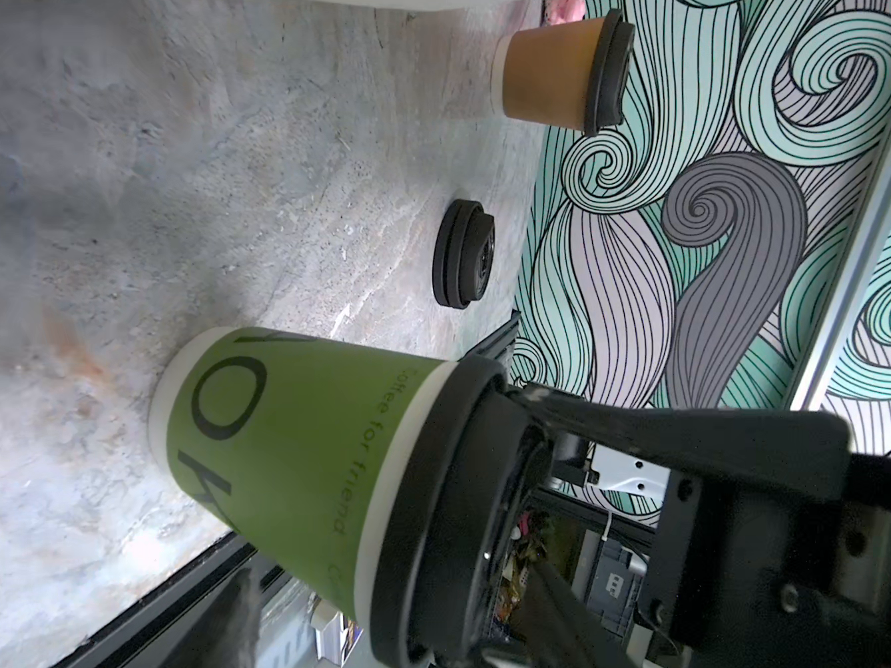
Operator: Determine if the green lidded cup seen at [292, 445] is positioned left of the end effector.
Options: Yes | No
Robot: Yes
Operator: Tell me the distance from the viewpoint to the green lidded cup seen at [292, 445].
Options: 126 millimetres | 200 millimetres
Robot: 126 millimetres
